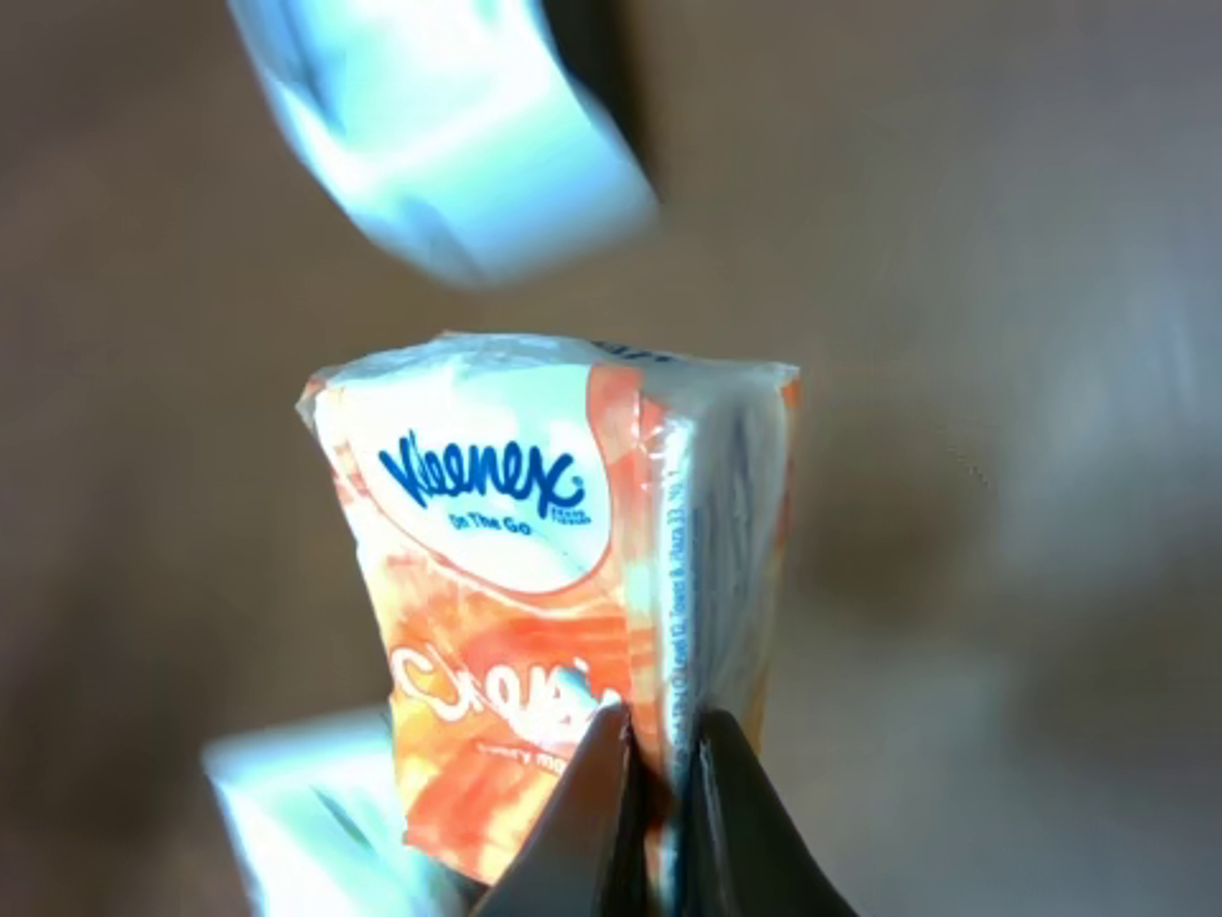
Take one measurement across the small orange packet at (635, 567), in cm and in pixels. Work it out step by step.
Real span: about 5.6 cm
Endpoints: (380, 630), (783, 532)
Apparent span = sqrt((783 - 380)^2 + (630 - 532)^2) = 415 px
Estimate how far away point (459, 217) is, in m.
0.259
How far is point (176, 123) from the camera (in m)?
0.415
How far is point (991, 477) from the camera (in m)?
0.206
